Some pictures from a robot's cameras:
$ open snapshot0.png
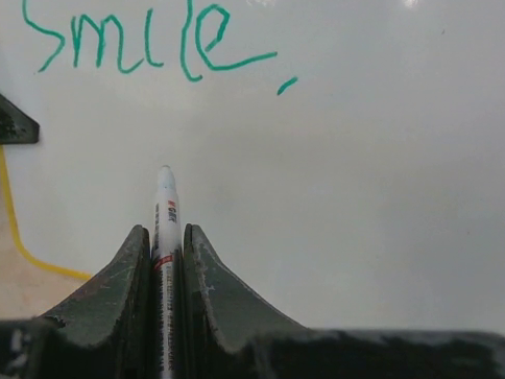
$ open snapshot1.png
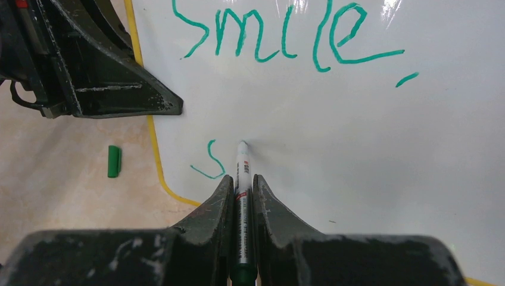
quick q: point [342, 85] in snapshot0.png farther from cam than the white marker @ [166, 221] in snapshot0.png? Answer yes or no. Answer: yes
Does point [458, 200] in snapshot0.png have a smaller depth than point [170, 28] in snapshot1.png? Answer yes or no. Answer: no
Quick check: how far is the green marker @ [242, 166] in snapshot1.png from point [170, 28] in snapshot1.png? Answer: 11.4 centimetres
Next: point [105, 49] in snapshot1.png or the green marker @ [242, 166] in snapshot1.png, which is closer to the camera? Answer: the green marker @ [242, 166] in snapshot1.png
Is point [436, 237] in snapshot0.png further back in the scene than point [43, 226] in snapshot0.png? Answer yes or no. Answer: no
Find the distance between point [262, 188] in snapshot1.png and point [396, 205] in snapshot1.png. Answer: 14.4 centimetres
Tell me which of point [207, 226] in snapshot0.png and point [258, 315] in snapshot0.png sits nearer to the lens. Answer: point [258, 315] in snapshot0.png
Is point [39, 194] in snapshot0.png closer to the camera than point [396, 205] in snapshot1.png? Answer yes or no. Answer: no
